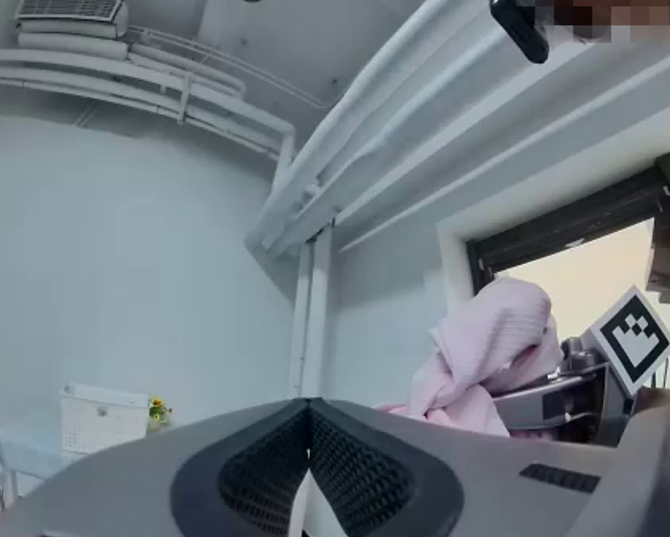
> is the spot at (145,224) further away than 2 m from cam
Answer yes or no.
no
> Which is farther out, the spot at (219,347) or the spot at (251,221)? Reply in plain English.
My answer is the spot at (251,221).
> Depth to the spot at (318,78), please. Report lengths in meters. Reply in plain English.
About 1.73 m from the camera.
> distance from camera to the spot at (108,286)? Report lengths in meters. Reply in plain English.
It's 1.05 m away.
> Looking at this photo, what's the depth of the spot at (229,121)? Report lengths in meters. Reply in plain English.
Depth: 1.50 m.
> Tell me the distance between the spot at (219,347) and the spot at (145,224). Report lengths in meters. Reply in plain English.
About 0.96 m apart.
